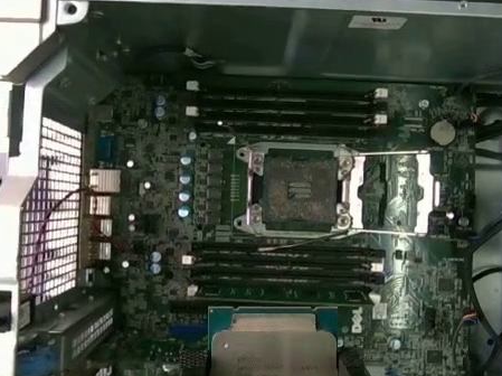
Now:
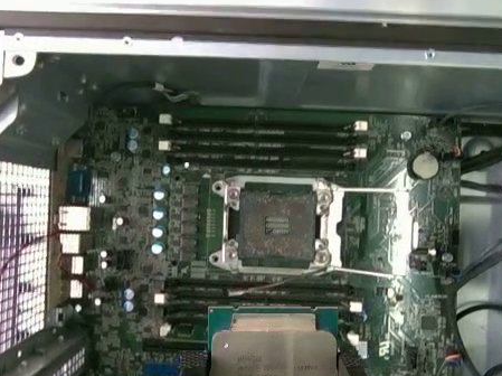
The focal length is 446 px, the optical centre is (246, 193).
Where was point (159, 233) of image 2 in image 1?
[185, 197]
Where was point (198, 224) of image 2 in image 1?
[223, 189]
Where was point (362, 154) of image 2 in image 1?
[383, 121]
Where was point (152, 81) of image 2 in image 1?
[182, 45]
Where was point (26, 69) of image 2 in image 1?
[78, 17]
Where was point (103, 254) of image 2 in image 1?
[131, 218]
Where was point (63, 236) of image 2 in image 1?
[93, 198]
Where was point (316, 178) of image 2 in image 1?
[338, 145]
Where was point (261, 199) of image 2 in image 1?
[283, 165]
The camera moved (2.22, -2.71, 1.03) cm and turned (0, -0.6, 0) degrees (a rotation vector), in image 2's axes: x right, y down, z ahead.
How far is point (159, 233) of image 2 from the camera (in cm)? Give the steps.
Match in image 1: (185, 197)
Lens distortion: small
Corrected for the turn = (185, 197) rotated by (0, 0.6, 0) degrees = (190, 197)
Shift in y = 197 − 233 = -36 px
Pixels from centre = 197 − 193 = 4 px
Depth = (focal length × move down − pixels from centre × move ahead) / shift = (446 × (-2.71) − 4 × 1.03) / (-36) = (-1208.66 − 4.12) / (-36) = -1212.78 / (-36) = 33.7 cm
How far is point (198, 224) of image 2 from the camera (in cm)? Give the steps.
Match in image 1: (223, 189)
Lens distortion: small
Corrected for the turn = (223, 189) rotated by (0, 0.6, 0) degrees = (228, 189)
Shift in y = 189 − 224 = -35 px
Pixels from centre = 189 − 193 = -4 px
Depth = (focal length × move down − pixels from centre × move ahead) / shift = (446 × (-2.71) − (-4) × 1.03) / (-35) = (-1208.66 − (-4.12)) / (-35) = -1204.54 / (-35) = 34.4 cm
